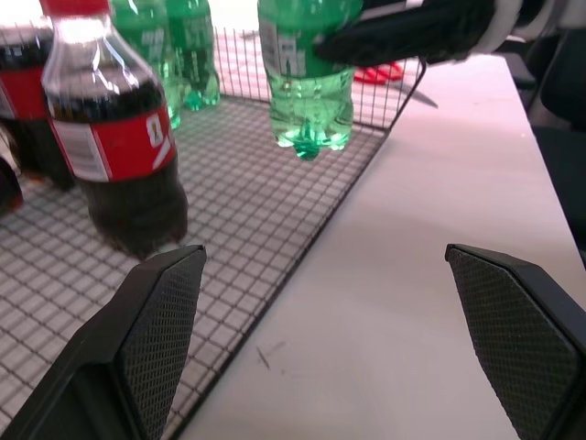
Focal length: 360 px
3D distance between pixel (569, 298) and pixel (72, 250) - 274 mm
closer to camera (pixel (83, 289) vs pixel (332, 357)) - pixel (332, 357)
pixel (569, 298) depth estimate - 69 mm
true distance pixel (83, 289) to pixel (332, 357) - 158 mm
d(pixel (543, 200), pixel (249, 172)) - 256 mm
